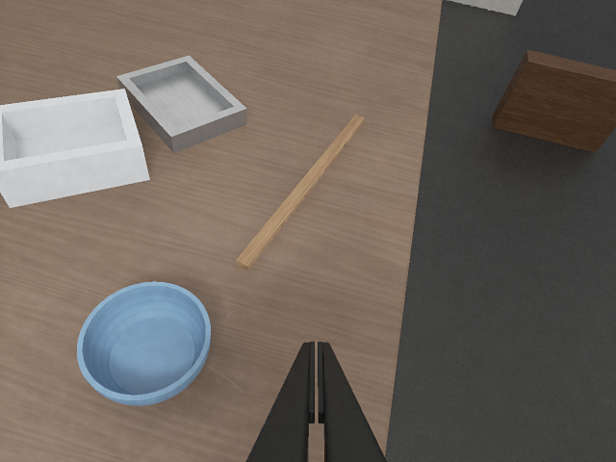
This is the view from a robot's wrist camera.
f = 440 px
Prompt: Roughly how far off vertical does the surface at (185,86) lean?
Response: Approx. 90 degrees

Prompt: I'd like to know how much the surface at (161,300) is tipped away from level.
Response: Approx. 72 degrees

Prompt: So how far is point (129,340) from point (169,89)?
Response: Approx. 22 centimetres

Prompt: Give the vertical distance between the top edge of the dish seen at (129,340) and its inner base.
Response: Approx. 2 centimetres

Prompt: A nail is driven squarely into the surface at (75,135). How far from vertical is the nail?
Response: Approx. 1 degree

